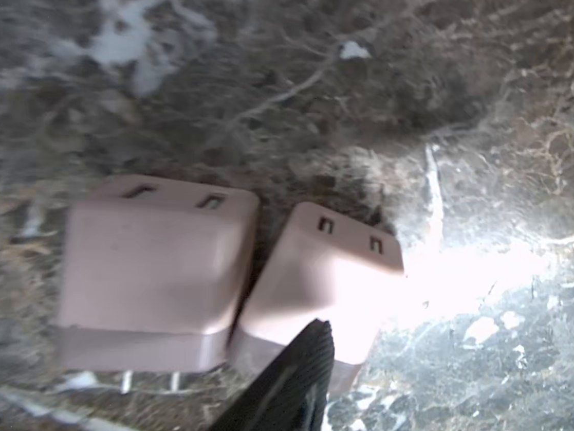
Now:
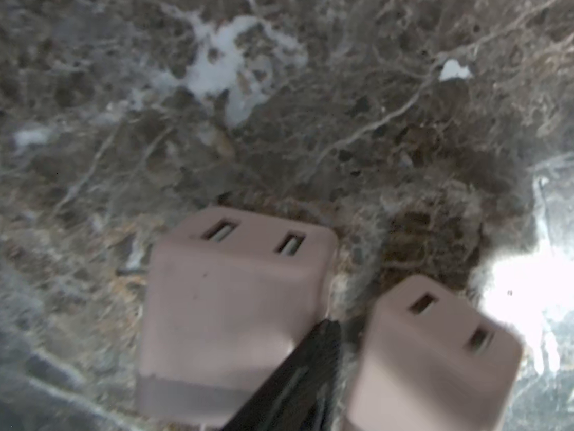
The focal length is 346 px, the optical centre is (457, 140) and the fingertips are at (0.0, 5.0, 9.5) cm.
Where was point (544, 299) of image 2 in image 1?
[440, 249]
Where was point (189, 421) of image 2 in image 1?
[114, 368]
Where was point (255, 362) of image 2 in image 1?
[182, 306]
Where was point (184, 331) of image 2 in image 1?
[108, 281]
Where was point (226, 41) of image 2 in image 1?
[134, 15]
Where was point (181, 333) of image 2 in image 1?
[104, 283]
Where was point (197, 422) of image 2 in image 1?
[122, 368]
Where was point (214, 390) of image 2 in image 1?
[139, 335]
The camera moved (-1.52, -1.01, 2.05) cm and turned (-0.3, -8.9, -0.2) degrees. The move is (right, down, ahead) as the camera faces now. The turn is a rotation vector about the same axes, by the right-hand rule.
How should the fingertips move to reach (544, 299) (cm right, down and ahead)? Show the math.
Match in image 1: (440, 249)
Lens distortion: small
Without the rotation = (440, 249) rotated by (0.3, 8.9, 0.2) degrees = (494, 248)
Shift in y = 248 - 299 = -51 px
Pixels from centre = 248 - 140 = 108 px
Depth = (focal length * move down - pixels from centre * move ahead) / shift = (346 * (-1.01) - 108 * 2.05) / (-51) = (-349.46 - 221.4) / (-51) = -570.86 / (-51) = 11.2 cm
Right of the camera: about 2.8 cm
Down from the camera: about 4.8 cm
Offset = (right, down, depth) - fingertips = (2.8, 4.8, 11.2) - (0.0, 5.0, 9.5) = (2.8, -0.2, 1.7) cm
Would closing now pinch that exact spot? no
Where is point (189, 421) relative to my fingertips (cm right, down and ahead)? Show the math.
Match in image 1: (114, 368)
Lens distortion: small
Without the rotation = (114, 368) rotated by (0.3, 8.9, 0.2) degrees = (207, 336)
Shift in y = 336 - 421 = -85 px
Pixels from centre = 336 - 140 = 196 px
Depth = (focal length * move down - pixels from centre * move ahead) / shift = (346 * (-1.01) - 196 * 2.05) / (-85) = (-349.46 - 401.8) / (-85) = -751.26 / (-85) = 8.8 cm
Right of the camera: about -6.9 cm
Down from the camera: about 6.8 cm
Offset = (right, down, depth) - fingertips = (-6.9, 6.8, 8.8) - (0.0, 5.0, 9.5) = (-6.9, 1.8, -0.7) cm
Would closing now pinch that exact spot? no
